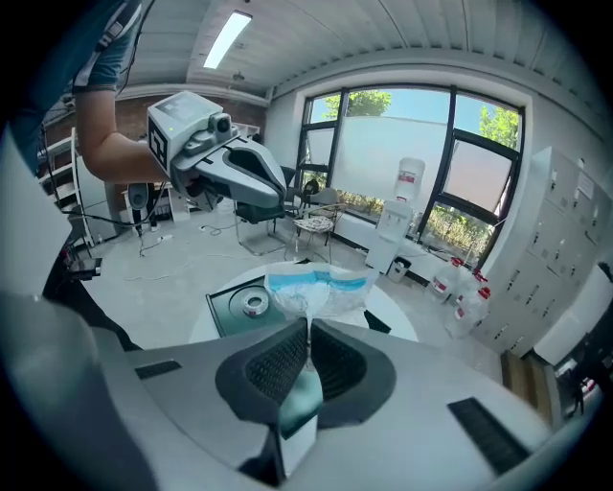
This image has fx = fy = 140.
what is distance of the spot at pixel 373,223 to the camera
2.23 meters
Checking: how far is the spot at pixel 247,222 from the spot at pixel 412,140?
2.99 meters
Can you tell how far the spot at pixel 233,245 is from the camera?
1.85 meters
